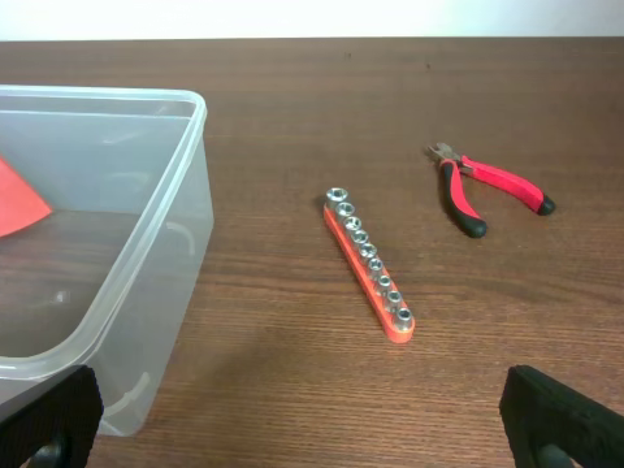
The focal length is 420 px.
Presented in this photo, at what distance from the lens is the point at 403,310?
0.245 meters

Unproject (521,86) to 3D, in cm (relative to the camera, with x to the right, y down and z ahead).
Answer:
(22.8, -16.1, 46.6)

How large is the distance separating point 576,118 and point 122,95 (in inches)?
16.18

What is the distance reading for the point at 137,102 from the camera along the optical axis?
0.263m

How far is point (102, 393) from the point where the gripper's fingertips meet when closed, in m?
0.115

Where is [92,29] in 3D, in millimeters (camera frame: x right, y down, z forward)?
(-301, -281, 562)

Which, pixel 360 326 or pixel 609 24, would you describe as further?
pixel 609 24

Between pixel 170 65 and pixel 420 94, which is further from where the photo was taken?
pixel 170 65

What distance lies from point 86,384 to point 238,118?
0.370 m

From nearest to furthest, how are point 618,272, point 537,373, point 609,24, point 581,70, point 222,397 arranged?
point 537,373, point 222,397, point 618,272, point 581,70, point 609,24

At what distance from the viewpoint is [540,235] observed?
30.9 cm

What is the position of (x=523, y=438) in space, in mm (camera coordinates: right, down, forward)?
(43, 42, 87)

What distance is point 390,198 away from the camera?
0.339 metres

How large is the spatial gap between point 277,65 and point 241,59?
5.2 centimetres

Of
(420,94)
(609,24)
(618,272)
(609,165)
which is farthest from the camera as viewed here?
(609,24)

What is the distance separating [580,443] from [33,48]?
0.713 metres

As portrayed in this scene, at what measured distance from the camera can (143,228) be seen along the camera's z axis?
0.610 feet

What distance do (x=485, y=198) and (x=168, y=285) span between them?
0.249 m

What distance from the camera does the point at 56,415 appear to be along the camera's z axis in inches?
3.06

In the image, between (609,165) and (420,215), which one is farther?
(609,165)

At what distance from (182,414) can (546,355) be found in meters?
0.205

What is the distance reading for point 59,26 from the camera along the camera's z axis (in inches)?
22.03

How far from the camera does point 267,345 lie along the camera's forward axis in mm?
249

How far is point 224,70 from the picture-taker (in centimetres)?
50.2

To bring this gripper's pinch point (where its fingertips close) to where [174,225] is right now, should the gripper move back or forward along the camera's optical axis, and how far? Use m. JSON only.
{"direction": "forward", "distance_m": 0.124}

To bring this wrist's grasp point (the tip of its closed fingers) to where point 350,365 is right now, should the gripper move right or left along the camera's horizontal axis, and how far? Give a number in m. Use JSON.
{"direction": "right", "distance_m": 0.025}

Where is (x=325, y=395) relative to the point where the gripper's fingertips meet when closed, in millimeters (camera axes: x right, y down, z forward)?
(11, 53, 133)
